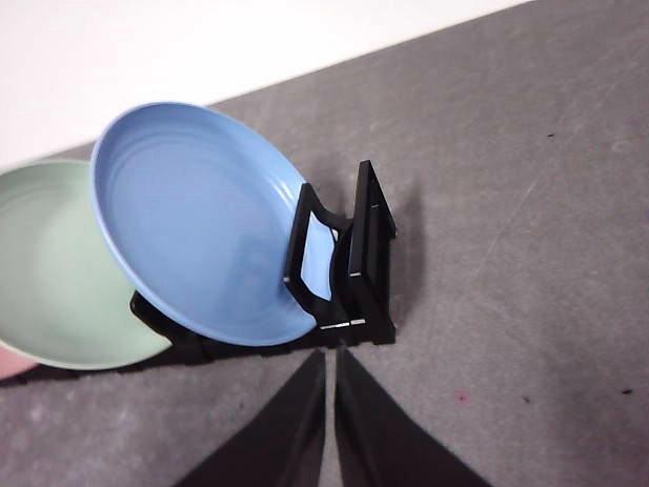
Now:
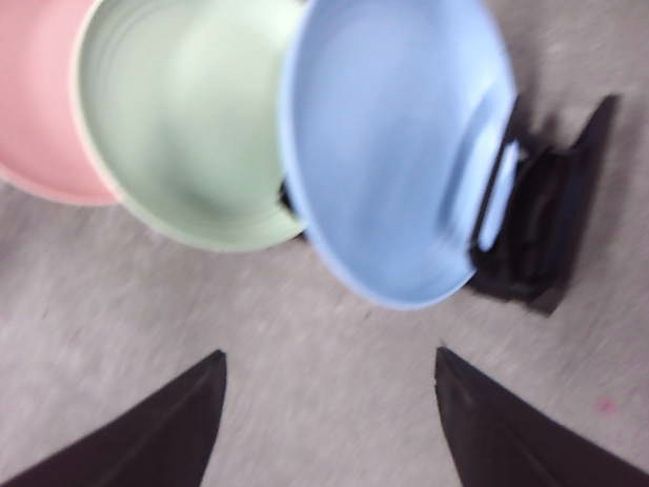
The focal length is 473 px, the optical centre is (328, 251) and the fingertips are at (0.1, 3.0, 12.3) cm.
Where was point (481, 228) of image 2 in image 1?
[299, 271]
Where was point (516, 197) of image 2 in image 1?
[335, 260]
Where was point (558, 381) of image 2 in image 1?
[416, 390]
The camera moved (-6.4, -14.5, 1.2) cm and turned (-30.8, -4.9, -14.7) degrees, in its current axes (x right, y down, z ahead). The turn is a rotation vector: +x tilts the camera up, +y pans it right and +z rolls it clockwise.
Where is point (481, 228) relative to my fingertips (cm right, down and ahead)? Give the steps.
Same point in image 1: (299, 271)
Lens distortion: small
With the camera's turn undone = (299, 271) rotated by (30.8, 4.9, 14.7) degrees = (370, -5)
Shift in y = -5 − 228 = -233 px
Pixels from centre = -5 − 251 = -256 px
Depth = (focal length × move down − pixels from centre × move ahead) ÷ shift = (473 × (-14.5) − (-256) × 1.2) ÷ (-233) = (-6858.5 − (-307.2)) ÷ (-233) = -6551.3 ÷ (-233) = 28.1 cm
Right of the camera = (x − centre x) × depth ÷ focal length = (481 − 328) × 28.1 ÷ 473 = 9.1 cm
Down from the camera = (y − centre y) × depth ÷ focal length = (228 − 251) × 28.1 ÷ 473 = -1.4 cm
From the fingertips = (right, down, depth) − fingertips = (9.1, -1.4, 28.1) − (0.1, 3.0, 12.3) = (9.0, -4.4, 15.8) cm
Between the fingers? no
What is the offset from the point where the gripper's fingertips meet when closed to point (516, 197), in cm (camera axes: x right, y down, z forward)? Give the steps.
Same point in image 1: (335, 260)
Lens distortion: small
With the camera's turn undone = (335, 260) rotated by (30.8, 4.9, 14.7) degrees = (414, -9)
Shift in y = -9 − 197 = -206 px
Pixels from centre = -9 − 251 = -260 px
Depth = (focal length × move down − pixels from centre × move ahead) ÷ shift = (473 × (-14.5) − (-260) × 1.2) ÷ (-206) = (-6858.5 − (-312)) ÷ (-206) = -6546.5 ÷ (-206) = 31.8 cm
Right of the camera = (x − centre x) × depth ÷ focal length = (516 − 328) × 31.8 ÷ 473 = 12.6 cm
Down from the camera = (y − centre y) × depth ÷ focal length = (197 − 251) × 31.8 ÷ 473 = -3.6 cm
From the fingertips = (right, down, depth) − fingertips = (12.6, -3.6, 31.8) − (0.1, 3.0, 12.3) = (12.5, -6.6, 19.5) cm
Between the fingers? no
